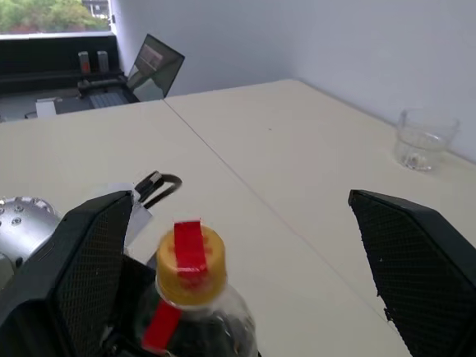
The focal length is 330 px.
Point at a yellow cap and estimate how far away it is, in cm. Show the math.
Location: (193, 285)
Edges: (157, 265), (224, 265)
Apparent size = 224 - 157 = 67 px
Physical size ≈ 2.7 cm
Distance = focal length * physical size / apparent size = 330 * 2.7 / 67 = 13.3 cm
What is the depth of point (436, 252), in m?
0.066
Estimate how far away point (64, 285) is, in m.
0.060
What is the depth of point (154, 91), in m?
0.944
